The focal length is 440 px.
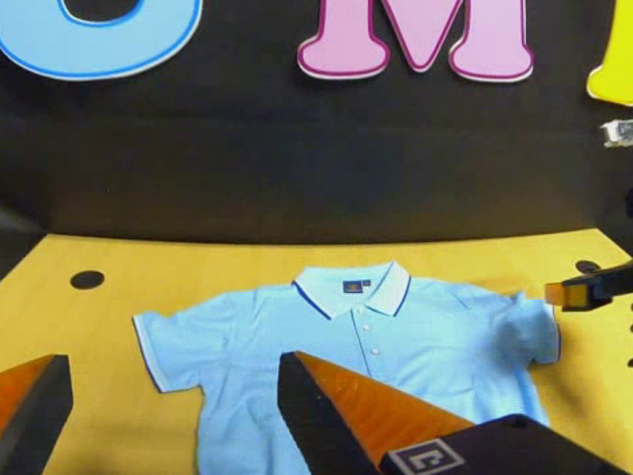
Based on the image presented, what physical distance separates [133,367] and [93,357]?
5.3 centimetres

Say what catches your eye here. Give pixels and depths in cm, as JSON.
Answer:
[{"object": "table", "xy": [123, 468], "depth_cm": 32.8}]

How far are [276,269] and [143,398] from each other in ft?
1.01

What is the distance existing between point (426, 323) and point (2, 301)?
0.59 metres

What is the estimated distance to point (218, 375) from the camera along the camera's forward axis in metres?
0.47

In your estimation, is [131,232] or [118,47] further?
[131,232]

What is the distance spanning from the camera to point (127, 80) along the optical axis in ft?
1.49

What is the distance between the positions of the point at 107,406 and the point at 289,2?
54.9cm

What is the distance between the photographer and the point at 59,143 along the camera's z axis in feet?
1.65

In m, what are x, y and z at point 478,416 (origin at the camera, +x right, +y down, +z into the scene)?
(0.197, 0.228, 0.418)

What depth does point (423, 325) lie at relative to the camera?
0.57 metres

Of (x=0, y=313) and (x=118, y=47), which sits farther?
(x=0, y=313)

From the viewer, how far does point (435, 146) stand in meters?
0.60

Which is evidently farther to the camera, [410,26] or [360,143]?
[360,143]

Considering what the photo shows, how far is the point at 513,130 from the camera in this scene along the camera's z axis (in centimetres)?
60.6

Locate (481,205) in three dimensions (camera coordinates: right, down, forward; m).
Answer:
(0.284, -0.049, 0.698)

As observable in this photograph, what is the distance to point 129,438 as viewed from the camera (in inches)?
14.28

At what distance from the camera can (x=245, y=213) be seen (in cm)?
65.0
